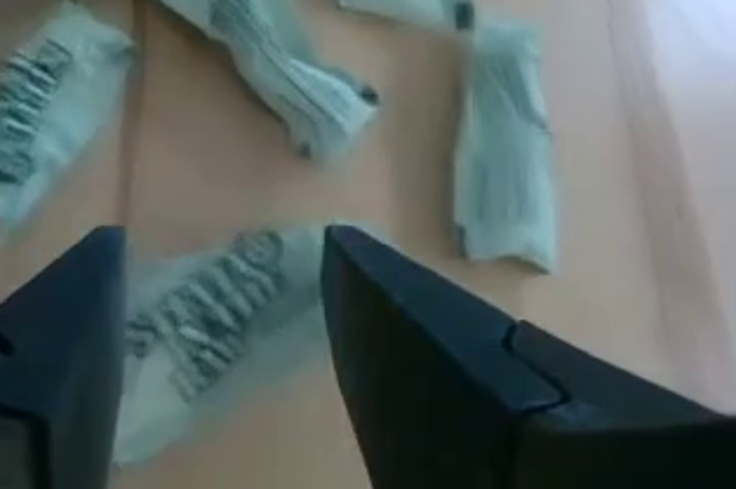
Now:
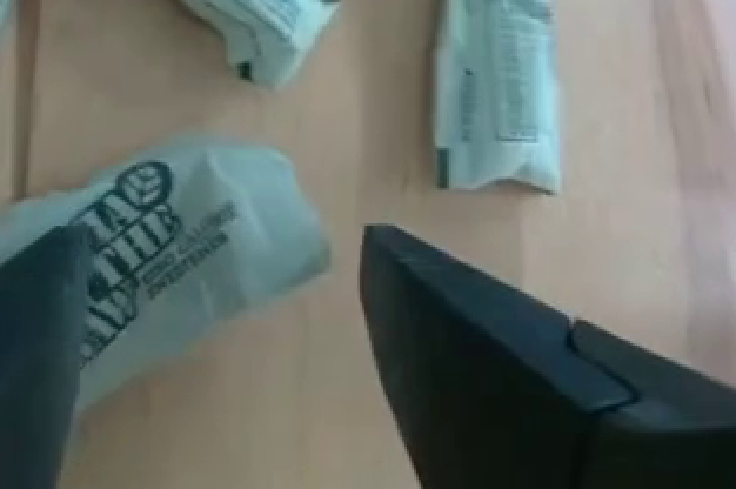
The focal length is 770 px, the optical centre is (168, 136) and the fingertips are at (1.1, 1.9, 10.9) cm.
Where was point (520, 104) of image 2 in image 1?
[524, 194]
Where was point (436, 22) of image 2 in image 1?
[455, 126]
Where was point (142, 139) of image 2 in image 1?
[220, 203]
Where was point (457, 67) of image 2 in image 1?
[472, 161]
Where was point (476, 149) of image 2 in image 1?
[488, 227]
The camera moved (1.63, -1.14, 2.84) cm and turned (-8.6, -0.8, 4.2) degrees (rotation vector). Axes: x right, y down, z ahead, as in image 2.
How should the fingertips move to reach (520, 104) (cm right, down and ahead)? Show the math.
Match in image 1: (524, 194)
Lens distortion: small
With the camera's turn undone = (524, 194) rotated by (8.6, 0.8, -4.2) degrees = (537, 51)
Shift in y = 51 - 104 = -53 px
Pixels from centre = 51 - 136 = -85 px
Depth = (focal length × move down - pixels from centre × move ahead) / shift = (770 × (-1.14) - (-85) × 2.84) / (-53) = (-877.8 - (-241.4)) / (-53) = -636.4 / (-53) = 12.0 cm
Right of the camera = (x - centre x) × depth / focal length = (520 - 168) × 12.0 / 770 = 5.5 cm
Down from the camera = (y - centre y) × depth / focal length = (104 - 136) × 12.0 / 770 = -0.5 cm
From the fingertips = (right, down, depth) - fingertips = (5.5, -0.5, 12.0) - (1.1, 1.9, 10.9) = (4.4, -2.4, 1.1) cm
Between the fingers? no
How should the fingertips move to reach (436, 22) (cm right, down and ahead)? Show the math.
Match in image 1: (455, 126)
Lens distortion: small
With the camera's turn undone = (455, 126) rotated by (8.6, 0.8, -4.2) degrees = (466, -13)
Shift in y = -13 - 22 = -35 px
Pixels from centre = -13 - 136 = -149 px
Depth = (focal length × move down - pixels from centre × move ahead) / shift = (770 × (-1.14) - (-149) × 2.84) / (-35) = (-877.8 - (-423.16)) / (-35) = -454.64 / (-35) = 13.0 cm
Right of the camera = (x - centre x) × depth / focal length = (436 - 168) × 13.0 / 770 = 4.5 cm
Down from the camera = (y - centre y) × depth / focal length = (22 - 136) × 13.0 / 770 = -1.9 cm
From the fingertips = (right, down, depth) - fingertips = (4.5, -1.9, 13.0) - (1.1, 1.9, 10.9) = (3.4, -3.8, 2.1) cm
Between the fingers? no
